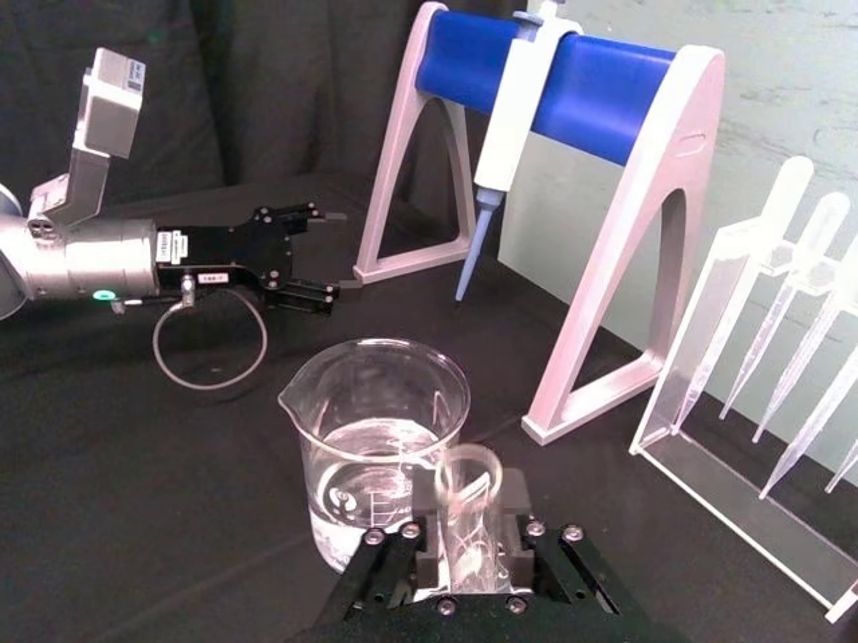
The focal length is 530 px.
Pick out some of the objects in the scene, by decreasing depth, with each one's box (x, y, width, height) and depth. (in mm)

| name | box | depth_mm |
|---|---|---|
| white micropipette | [454, 0, 128, 301] | 360 |
| white micropipette | [760, 347, 98, 153] | 321 |
| glass beaker | [279, 339, 192, 233] | 318 |
| clear acrylic rack | [630, 157, 228, 465] | 304 |
| white micropipette | [672, 157, 142, 277] | 285 |
| white micropipette | [720, 193, 130, 226] | 270 |

